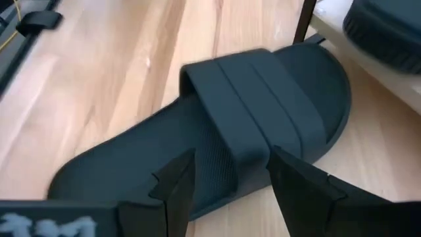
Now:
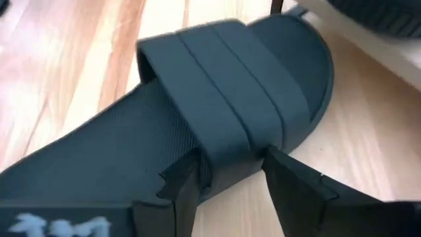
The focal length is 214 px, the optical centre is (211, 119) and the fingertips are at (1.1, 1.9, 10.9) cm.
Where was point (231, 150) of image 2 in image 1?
[255, 158]
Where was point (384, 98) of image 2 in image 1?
[396, 122]
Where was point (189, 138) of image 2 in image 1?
[220, 147]
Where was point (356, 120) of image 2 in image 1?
[369, 142]
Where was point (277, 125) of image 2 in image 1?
[295, 141]
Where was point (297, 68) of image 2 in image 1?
[317, 94]
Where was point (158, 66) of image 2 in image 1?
[199, 85]
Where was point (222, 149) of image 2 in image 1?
[246, 156]
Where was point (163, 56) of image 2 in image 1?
[205, 80]
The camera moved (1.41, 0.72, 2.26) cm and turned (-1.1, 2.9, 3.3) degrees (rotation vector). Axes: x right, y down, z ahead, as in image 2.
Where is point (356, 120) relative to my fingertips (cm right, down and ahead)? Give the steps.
Match in image 1: (369, 142)
Lens distortion: small
Without the rotation = (369, 142) rotated by (1.1, -2.9, -3.3) degrees = (354, 129)
Shift in y = 129 - 120 = 9 px, too small to triangulate
Depth by eye: about 14.7 cm
Right of the camera: about 10.1 cm
Down from the camera: about 0.0 cm
From the fingertips = (right, down, depth) - fingertips = (10.1, 0.0, 14.7) - (1.1, 1.9, 10.9) = (9.0, -1.9, 3.8) cm
Between the fingers? no
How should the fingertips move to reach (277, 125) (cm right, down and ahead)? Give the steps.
Match in image 1: (295, 141)
Lens distortion: small
Without the rotation = (295, 141) rotated by (1.1, -2.9, -3.3) degrees = (284, 132)
Shift in x = 284 - 277 = 7 px, too small to triangulate
Depth by eye: about 10.6 cm
Right of the camera = (x - centre x) * depth / focal length = (277 - 211) * 10.6 / 214 = 3.3 cm
Down from the camera = (y - centre y) * depth / focal length = (125 - 119) * 10.6 / 214 = 0.3 cm
From the fingertips = (right, down, depth) - fingertips = (3.3, 0.3, 10.6) - (1.1, 1.9, 10.9) = (2.2, -1.6, -0.3) cm
Between the fingers? maybe
